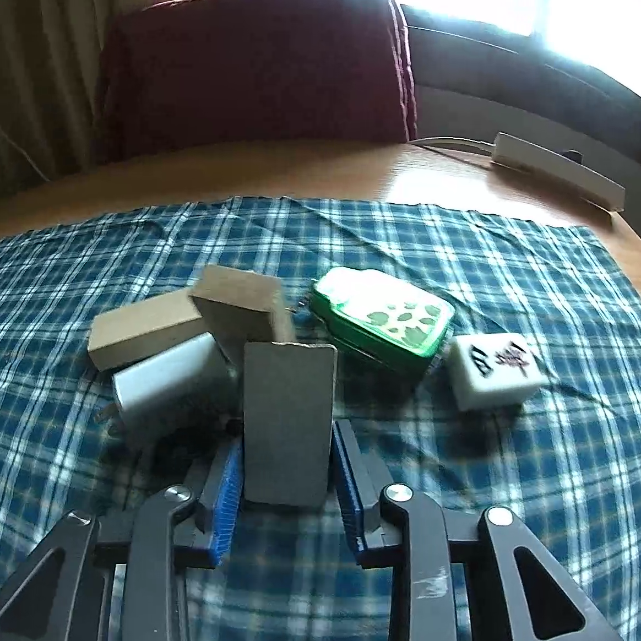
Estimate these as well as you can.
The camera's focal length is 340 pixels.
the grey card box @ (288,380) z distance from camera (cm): 11
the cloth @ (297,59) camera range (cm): 30
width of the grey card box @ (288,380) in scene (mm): 29
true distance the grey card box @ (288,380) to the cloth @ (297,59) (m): 0.40
